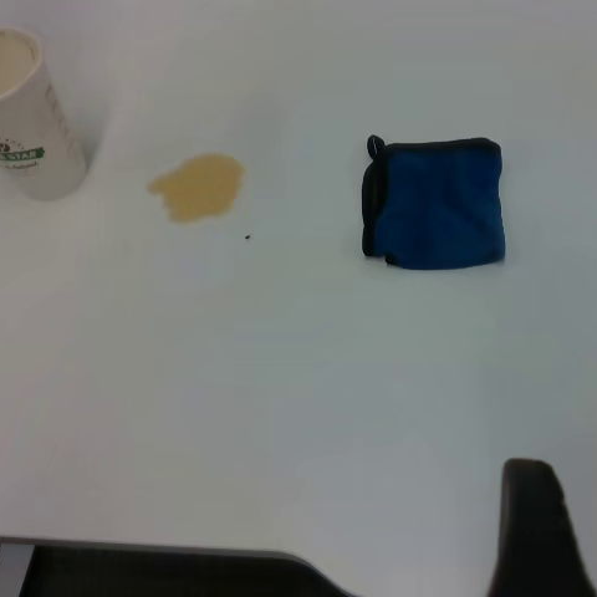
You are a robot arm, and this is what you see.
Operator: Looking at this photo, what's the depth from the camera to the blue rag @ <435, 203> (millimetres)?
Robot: 594
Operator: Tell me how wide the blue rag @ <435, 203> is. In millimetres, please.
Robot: 109
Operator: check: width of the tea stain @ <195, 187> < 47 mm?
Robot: no
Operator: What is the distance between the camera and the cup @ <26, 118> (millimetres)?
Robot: 551
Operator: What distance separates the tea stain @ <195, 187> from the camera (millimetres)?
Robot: 640
